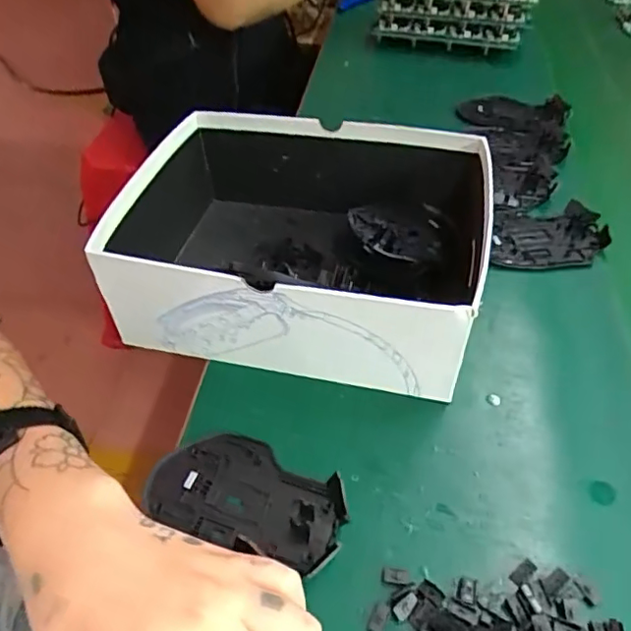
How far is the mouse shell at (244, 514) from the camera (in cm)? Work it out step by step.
Endpoints: (148, 475), (339, 547)
Real size ≈ 11.8 cm
Apparent size = √((339 − 148)² + (547 − 475)²) = 204 px
Focal length ≈ 560 px
Distance from the camera = focal length × real size / apparent size = 560 × 11.8 / 204 = 32.4 cm
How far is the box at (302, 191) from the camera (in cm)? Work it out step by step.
Endpoints: (84, 250), (490, 250)
Real size ≈ 30.4 cm
Apparent size = 490 − 84 = 406 px
Distance from the camera = focal length × real size / apparent size = 560 × 30.4 / 406 = 41.9 cm
